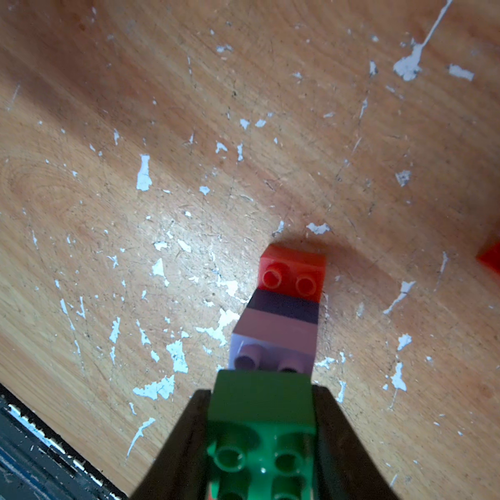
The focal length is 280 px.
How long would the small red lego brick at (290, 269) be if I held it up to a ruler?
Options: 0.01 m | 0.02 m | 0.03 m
0.03 m
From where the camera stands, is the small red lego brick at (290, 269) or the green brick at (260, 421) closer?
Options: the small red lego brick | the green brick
the green brick
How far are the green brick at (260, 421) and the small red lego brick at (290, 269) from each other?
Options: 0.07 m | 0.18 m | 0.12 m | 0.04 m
0.07 m
